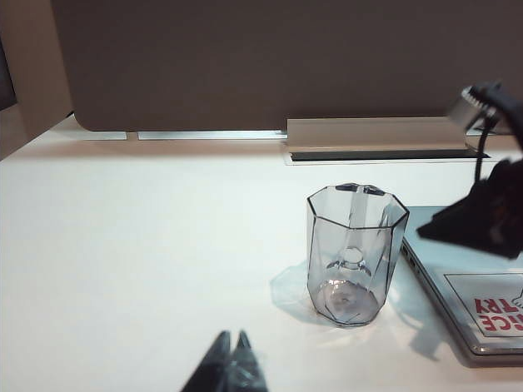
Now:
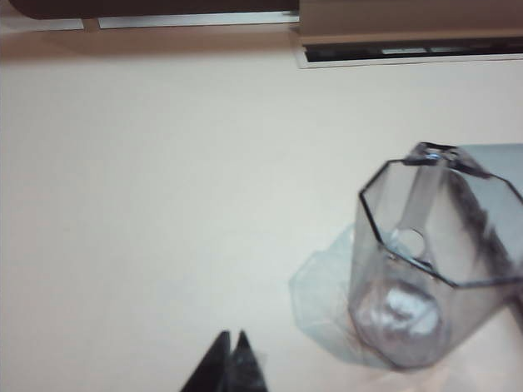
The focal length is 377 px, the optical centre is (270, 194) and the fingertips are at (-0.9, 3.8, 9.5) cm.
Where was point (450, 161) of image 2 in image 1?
[365, 188]
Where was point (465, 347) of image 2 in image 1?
[387, 316]
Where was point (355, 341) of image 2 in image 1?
[313, 312]
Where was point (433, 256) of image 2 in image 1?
[366, 258]
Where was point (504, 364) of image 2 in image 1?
[414, 325]
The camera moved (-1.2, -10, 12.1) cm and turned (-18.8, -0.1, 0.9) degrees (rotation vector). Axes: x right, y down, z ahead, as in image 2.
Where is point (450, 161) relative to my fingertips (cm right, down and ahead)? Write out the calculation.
Same point in image 1: (365, 188)
Lens distortion: small
With the camera's turn undone = (365, 188) rotated by (18.8, 0.1, -0.9) degrees = (371, 57)
Shift in y = 57 − 161 = -104 px
Pixels from centre = 57 − 194 = -137 px
Depth = (focal length × move down − pixels from centre × move ahead) ÷ shift = (377 × (-10) − (-137) × 12.1) ÷ (-104) = (-3770 − (-1657.7)) ÷ (-104) = -2112.3 ÷ (-104) = 20.3 cm
Right of the camera = (x − centre x) × depth ÷ focal length = (450 − 270) × 20.3 ÷ 377 = 9.7 cm
Down from the camera = (y − centre y) × depth ÷ focal length = (161 − 194) × 20.3 ÷ 377 = -1.8 cm
Offset = (right, down, depth) − fingertips = (9.7, -1.8, 20.3) − (-0.9, 3.8, 9.5) = (10.6, -5.6, 10.8) cm
Would the fingertips close on that exact spot? no
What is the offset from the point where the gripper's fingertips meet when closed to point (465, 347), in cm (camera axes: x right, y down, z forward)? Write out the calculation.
Same point in image 1: (387, 316)
Lens distortion: small
With the camera's turn undone = (387, 316) rotated by (18.8, 0.1, -0.9) degrees = (383, 187)
Shift in y = 187 − 347 = -160 px
Pixels from centre = 187 − 194 = -7 px
Depth = (focal length × move down − pixels from centre × move ahead) ÷ shift = (377 × (-10) − (-7) × 12.1) ÷ (-160) = (-3770 − (-84.7)) ÷ (-160) = -3685.3 ÷ (-160) = 23.0 cm
Right of the camera ≈ 11.7 cm
Down from the camera ≈ 9.3 cm
Offset = (right, down, depth) − fingertips = (11.7, 9.3, 23.0) − (-0.9, 3.8, 9.5) = (12.6, 5.5, 13.5) cm
Would the fingertips close on that exact spot? no
